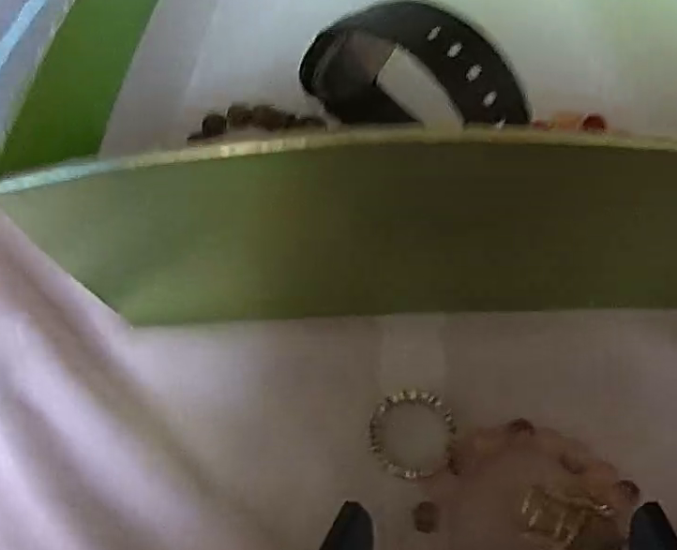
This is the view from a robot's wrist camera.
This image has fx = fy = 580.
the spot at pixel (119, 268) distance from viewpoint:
123 mm
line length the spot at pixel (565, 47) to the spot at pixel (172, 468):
184 mm
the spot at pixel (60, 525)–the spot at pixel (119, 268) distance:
73 mm
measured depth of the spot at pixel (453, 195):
97 mm
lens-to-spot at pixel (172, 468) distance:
139 mm
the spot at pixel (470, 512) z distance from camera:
124 mm
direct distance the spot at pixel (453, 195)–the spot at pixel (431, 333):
56 mm
